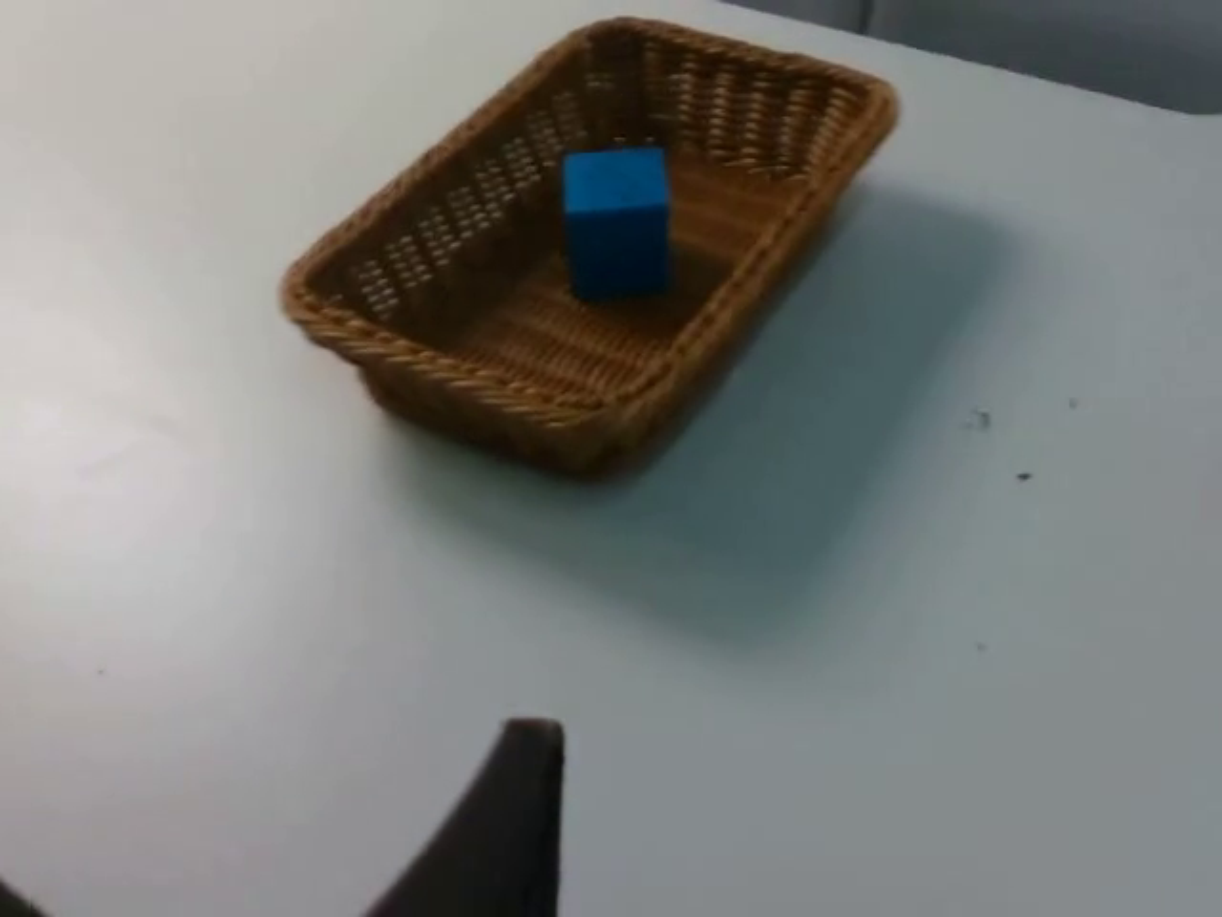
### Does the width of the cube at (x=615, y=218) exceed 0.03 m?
yes

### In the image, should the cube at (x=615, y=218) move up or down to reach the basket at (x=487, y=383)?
down

